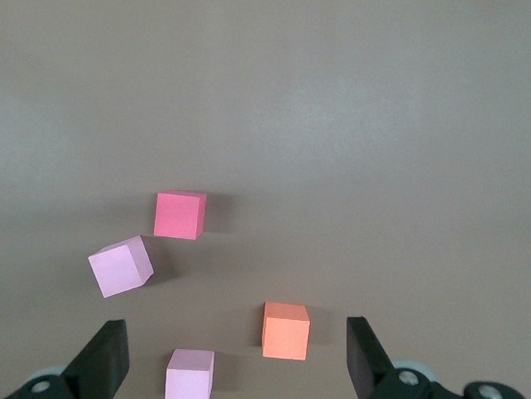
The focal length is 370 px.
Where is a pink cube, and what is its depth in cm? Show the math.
Pixel: (122, 268)
Opposite edges: (95, 276), (148, 257)
Apparent size = sqrt((148 - 95)^2 + (276 - 257)^2) = 56 px
Actual size ≈ 7.8 cm
Distance = focal length * actual size / apparent size = 370 * 7.8 / 56 = 51.5 cm
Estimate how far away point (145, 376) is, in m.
0.60
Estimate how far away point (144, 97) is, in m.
0.56
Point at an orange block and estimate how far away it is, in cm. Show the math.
Pixel: (285, 321)
Opposite edges: (283, 357), (288, 304)
Apparent size = sqrt((288 - 283)^2 + (357 - 304)^2) = 53 px
Actual size ≈ 7.7 cm
Distance = focal length * actual size / apparent size = 370 * 7.7 / 53 = 53.8 cm
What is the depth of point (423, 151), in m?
0.56
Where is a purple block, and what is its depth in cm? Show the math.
Pixel: (190, 366)
Opposite edges: (167, 377), (212, 381)
Apparent size = sqrt((212 - 167)^2 + (381 - 377)^2) = 45 px
Actual size ≈ 6.5 cm
Distance = focal length * actual size / apparent size = 370 * 6.5 / 45 = 53.4 cm
